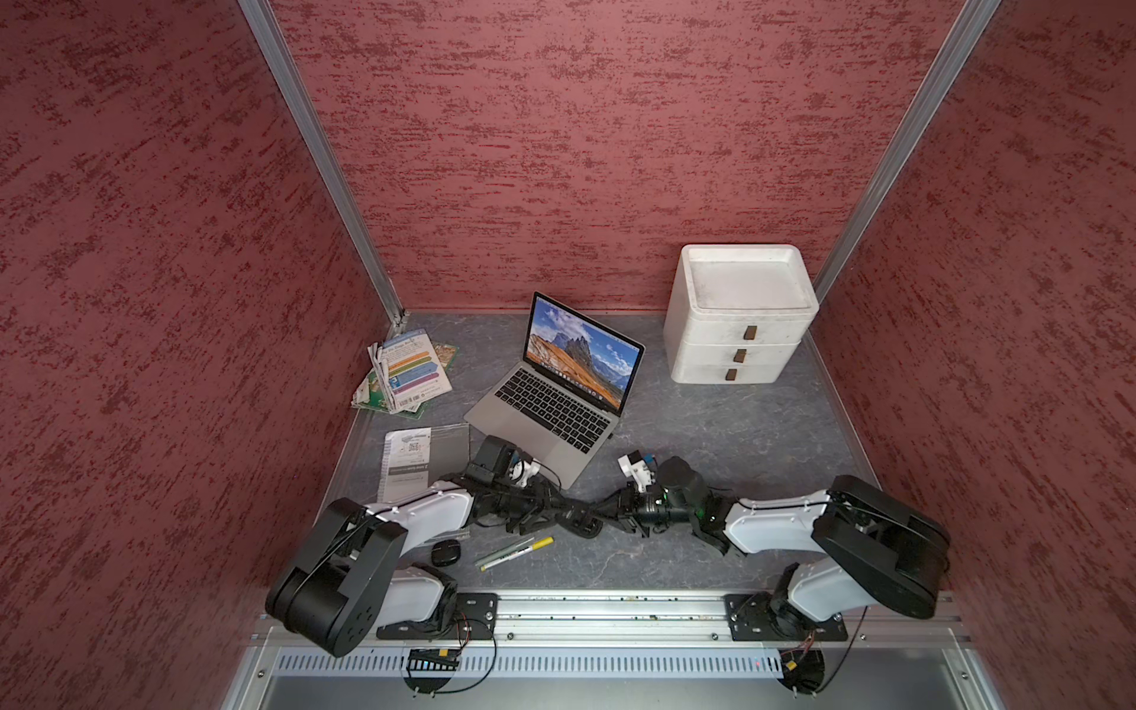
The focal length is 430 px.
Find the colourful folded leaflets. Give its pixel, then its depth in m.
(407, 371), 1.082 m
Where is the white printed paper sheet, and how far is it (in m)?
(405, 471), 0.916 m
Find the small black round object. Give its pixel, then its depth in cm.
(451, 548), 81.1 cm
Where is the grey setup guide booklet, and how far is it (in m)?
(449, 445), 0.956 m
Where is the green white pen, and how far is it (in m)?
(516, 546), 0.819 m
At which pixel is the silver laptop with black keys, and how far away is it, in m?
(577, 376), 1.023 m
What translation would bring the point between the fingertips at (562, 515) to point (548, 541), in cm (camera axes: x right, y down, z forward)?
-2.8, 4.7, -1.1
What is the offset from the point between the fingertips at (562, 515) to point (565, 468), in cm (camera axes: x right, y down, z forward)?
0.1, -6.7, 8.5
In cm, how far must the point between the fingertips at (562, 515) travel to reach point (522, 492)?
11.4
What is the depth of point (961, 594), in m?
0.76
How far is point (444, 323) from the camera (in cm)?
120.6
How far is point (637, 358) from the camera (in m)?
0.92
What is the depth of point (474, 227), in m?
1.05
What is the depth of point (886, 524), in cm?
48.7
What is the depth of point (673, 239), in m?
1.08
